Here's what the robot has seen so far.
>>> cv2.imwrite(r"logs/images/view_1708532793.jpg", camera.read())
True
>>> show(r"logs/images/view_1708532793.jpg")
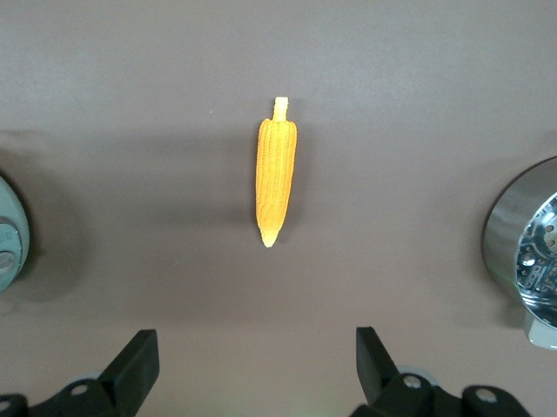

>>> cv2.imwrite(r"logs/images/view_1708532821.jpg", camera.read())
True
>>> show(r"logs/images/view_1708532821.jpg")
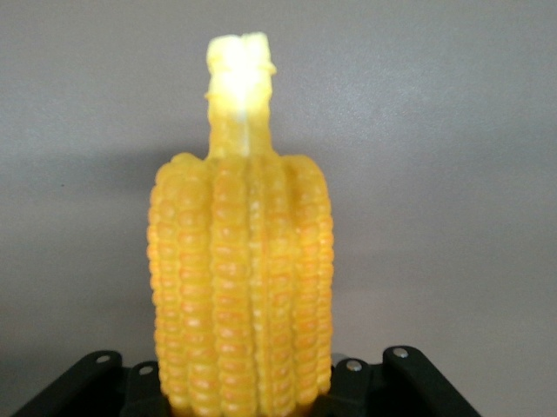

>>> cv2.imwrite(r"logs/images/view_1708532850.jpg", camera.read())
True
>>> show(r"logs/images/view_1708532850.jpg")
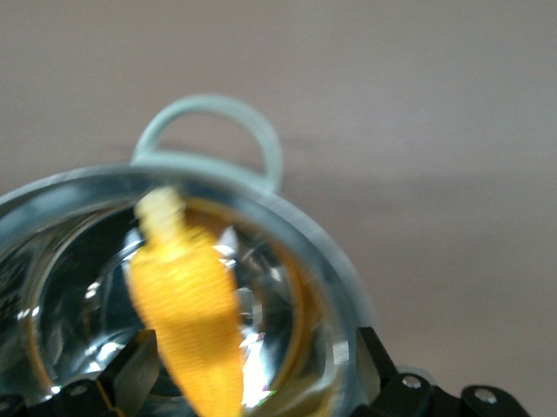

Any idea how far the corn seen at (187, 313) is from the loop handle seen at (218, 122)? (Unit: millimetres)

163

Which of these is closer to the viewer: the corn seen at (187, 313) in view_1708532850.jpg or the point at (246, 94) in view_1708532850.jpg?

corn seen at (187, 313) in view_1708532850.jpg

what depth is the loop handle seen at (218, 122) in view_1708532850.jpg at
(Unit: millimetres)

281

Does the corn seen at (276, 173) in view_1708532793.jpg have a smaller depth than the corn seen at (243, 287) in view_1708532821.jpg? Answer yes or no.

No.

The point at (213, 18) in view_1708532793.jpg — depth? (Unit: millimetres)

424

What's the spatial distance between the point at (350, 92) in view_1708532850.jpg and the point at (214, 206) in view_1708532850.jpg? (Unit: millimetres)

180

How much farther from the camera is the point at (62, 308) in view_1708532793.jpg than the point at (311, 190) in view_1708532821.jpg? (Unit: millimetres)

467

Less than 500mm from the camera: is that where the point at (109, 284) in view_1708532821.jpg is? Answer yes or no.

Yes.

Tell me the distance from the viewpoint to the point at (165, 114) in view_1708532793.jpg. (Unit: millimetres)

463

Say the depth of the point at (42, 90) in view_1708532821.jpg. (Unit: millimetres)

218

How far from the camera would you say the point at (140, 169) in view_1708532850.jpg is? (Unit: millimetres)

165

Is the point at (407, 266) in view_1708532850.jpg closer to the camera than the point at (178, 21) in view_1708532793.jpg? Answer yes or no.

Yes.

